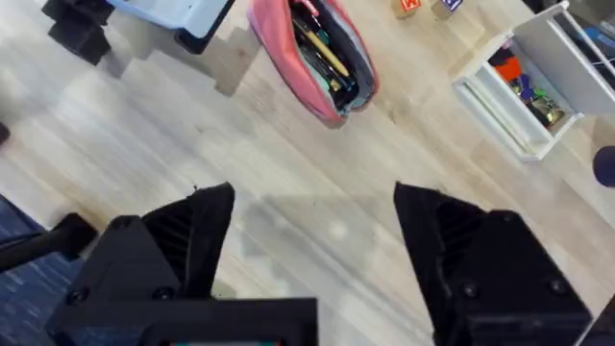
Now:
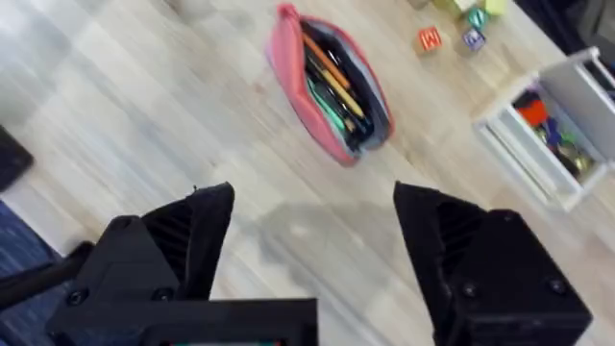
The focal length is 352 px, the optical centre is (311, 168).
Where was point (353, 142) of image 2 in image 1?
[338, 103]
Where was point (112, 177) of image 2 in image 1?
[96, 147]
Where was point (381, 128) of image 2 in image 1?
[366, 88]
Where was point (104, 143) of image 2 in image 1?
[84, 113]
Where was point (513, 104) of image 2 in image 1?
[489, 61]
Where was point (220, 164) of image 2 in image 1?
[207, 130]
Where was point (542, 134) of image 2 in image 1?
[516, 89]
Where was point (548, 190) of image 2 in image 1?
[522, 142]
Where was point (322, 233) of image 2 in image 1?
[312, 193]
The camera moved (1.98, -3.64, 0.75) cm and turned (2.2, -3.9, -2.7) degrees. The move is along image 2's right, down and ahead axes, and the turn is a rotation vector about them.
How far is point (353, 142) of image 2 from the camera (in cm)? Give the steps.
Same point in image 1: (338, 103)
Lens distortion: small
With the camera's turn undone = (338, 103) rotated by (-2.2, 3.9, 2.7) degrees = (365, 118)
Disparity in y = 118 − 142 = -24 px
Pixels from centre = 118 − 168 = -50 px
Depth = (focal length × move down − pixels from centre × move ahead) ÷ disparity = (352 × (-3.64) − (-50) × 0.75) ÷ (-24) = (-1281.28 − (-37.5)) ÷ (-24) = -1243.78 ÷ (-24) = 51.8 cm
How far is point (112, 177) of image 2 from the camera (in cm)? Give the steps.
Same point in image 1: (96, 147)
Lens distortion: small
With the camera's turn undone = (96, 147) rotated by (-2.2, 3.9, 2.7) degrees = (129, 152)
Disparity in y = 152 − 177 = -25 px
Pixels from centre = 152 − 168 = -16 px
Depth = (focal length × move down − pixels from centre × move ahead) ÷ disparity = (352 × (-3.64) − (-16) × 0.75) ÷ (-25) = (-1281.28 − (-12)) ÷ (-25) = -1269.28 ÷ (-25) = 50.8 cm
